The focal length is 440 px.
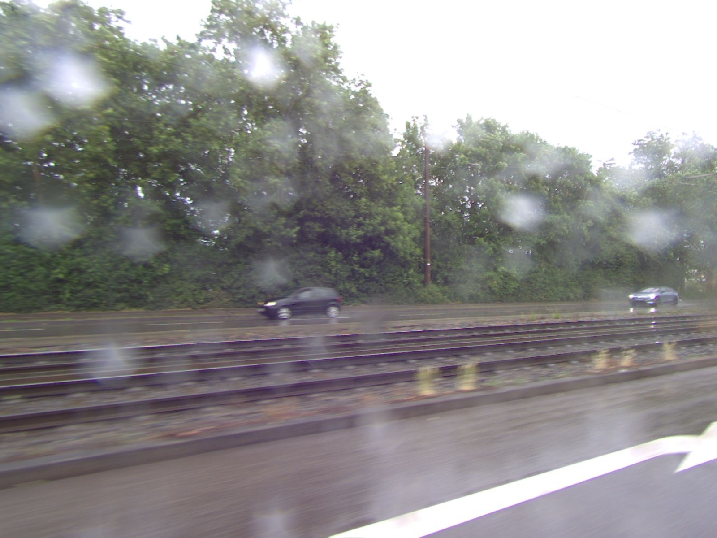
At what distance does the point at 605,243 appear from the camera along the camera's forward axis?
4461 cm

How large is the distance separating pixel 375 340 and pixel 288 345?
207 centimetres

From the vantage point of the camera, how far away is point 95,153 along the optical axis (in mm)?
21198

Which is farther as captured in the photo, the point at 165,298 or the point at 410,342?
the point at 165,298

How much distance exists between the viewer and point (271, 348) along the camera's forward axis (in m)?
8.66

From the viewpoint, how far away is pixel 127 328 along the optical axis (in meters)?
22.3

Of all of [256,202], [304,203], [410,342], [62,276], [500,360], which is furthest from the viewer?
[256,202]

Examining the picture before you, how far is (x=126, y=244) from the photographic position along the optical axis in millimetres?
22556

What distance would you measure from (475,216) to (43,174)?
30185 millimetres

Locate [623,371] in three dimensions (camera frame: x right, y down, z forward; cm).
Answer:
(399, 149, 667)

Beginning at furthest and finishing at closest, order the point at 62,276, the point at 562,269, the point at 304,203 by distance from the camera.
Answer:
the point at 562,269 → the point at 304,203 → the point at 62,276

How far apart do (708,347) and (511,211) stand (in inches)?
1061

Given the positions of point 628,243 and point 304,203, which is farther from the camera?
point 628,243

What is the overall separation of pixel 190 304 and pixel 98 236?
557cm

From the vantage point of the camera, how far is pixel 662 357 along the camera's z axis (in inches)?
292

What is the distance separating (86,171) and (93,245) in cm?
375

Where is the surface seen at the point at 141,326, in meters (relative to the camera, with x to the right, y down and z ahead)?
(-11.30, 2.88, 22.88)

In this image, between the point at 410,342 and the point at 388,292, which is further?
the point at 388,292

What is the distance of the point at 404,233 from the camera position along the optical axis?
29.1 metres

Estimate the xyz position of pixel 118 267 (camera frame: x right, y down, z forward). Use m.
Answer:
(-11.85, -0.07, 21.67)

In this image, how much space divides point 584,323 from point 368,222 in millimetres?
16305

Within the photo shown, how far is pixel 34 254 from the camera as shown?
20190 mm

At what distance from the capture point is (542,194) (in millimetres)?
39219
